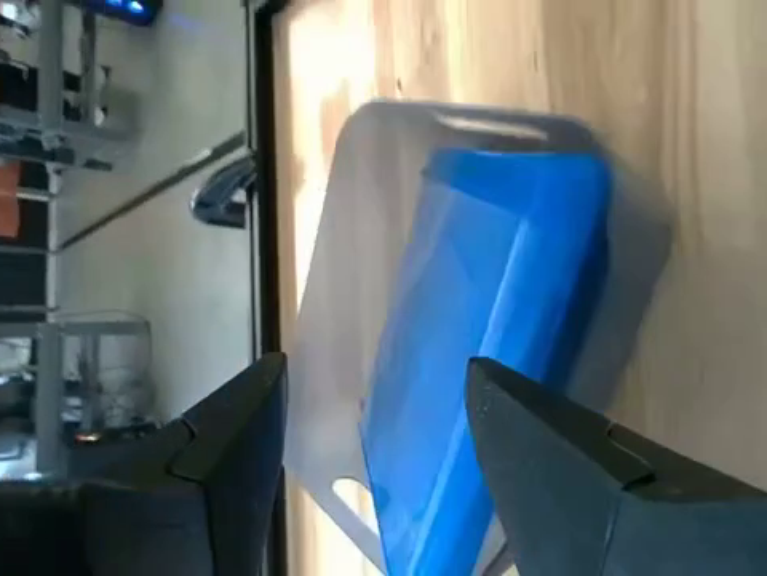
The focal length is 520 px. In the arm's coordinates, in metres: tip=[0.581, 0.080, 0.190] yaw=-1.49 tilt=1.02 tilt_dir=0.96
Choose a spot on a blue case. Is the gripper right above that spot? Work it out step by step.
Blue case: at (507, 296)
Going straight down, the gripper lands at: (679, 395)
Offset right in the image ≈ -0.013 m
Offset up in the image ≈ 0.030 m
Image right, in the arm's axes = (cos(yaw), sin(yaw)) = (cos(-1.49), sin(-1.49)) = (0.081, -0.997)
Image up, in the arm's axes = (-sin(yaw), cos(yaw)) = (0.997, 0.081)
Move = offset right * image right + offset up * image up = -0.013 * (0.081, -0.997) + 0.030 * (0.997, 0.081) = (0.029, 0.015) m
Target = tip + move = (0.581, 0.080) + (0.029, 0.015) = (0.610, 0.095) m
Distance to move = sqrt(0.029^2 + 0.015^2) = 0.033 m
Lined up (within 0.02 m)? 0.033 >= 0.02, so no
